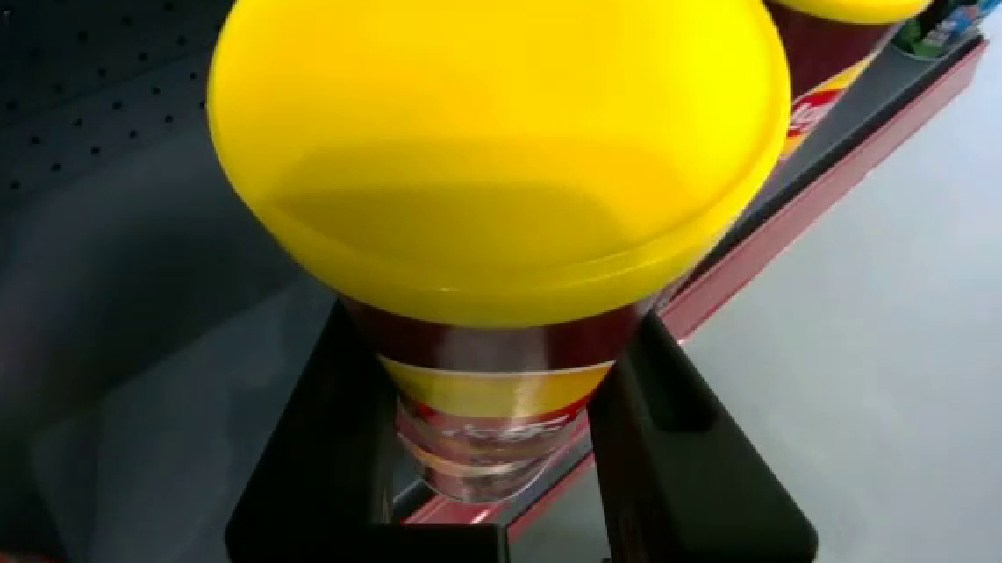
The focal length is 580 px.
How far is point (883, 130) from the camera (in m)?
0.455
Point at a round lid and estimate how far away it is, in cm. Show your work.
Position in the image: (499, 120)
Edge pixels: (214, 140), (781, 140)
Span in pixels = 781 - 214 = 567 px
Actual span ≈ 5.6 cm
Distance from the camera = focal length · actual span / span in pixels = 580 · 5.6 / 567 = 5.7 cm
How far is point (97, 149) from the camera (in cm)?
37.6
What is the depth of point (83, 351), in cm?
32.2
